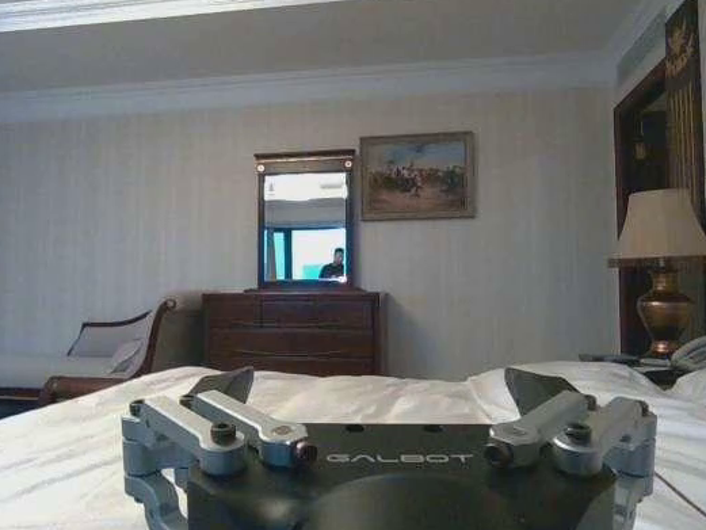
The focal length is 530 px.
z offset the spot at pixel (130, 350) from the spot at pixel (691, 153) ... 96 centimeters
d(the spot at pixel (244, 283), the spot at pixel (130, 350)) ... 89 centimeters
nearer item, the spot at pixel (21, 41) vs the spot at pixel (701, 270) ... the spot at pixel (701, 270)
